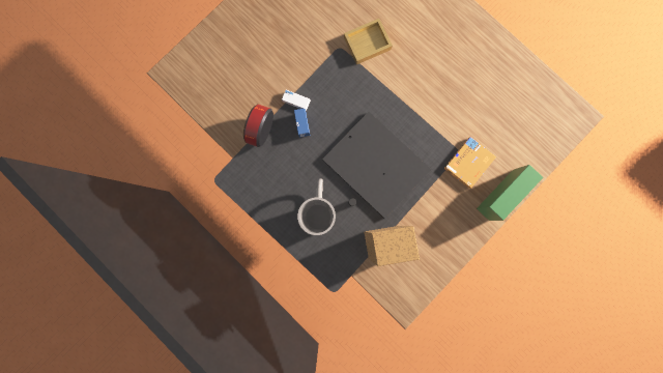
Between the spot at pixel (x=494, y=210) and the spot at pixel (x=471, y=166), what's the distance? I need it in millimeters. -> 115 mm
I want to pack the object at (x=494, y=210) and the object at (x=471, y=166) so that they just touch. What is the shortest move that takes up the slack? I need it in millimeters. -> 40 mm
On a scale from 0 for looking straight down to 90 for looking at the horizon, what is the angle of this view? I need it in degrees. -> 6°
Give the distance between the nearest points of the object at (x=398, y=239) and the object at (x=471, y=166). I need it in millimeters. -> 162 mm
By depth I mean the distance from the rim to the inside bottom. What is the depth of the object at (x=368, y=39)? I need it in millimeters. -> 15 mm
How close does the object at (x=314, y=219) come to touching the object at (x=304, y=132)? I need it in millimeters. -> 106 mm
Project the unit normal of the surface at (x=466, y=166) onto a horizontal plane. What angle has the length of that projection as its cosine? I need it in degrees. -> 90°
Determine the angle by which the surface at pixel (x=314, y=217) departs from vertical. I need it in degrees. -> 90°
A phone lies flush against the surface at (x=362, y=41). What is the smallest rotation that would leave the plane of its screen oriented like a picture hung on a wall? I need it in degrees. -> 90°
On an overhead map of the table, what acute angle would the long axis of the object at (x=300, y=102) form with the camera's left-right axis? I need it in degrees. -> 22°
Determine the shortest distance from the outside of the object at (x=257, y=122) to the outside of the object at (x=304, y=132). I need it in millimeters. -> 44 mm
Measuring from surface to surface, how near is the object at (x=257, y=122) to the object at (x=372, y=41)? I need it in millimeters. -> 215 mm
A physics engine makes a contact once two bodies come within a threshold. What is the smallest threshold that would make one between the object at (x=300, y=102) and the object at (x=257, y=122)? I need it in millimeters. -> 39 mm
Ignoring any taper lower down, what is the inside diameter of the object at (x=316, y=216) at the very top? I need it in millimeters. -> 64 mm
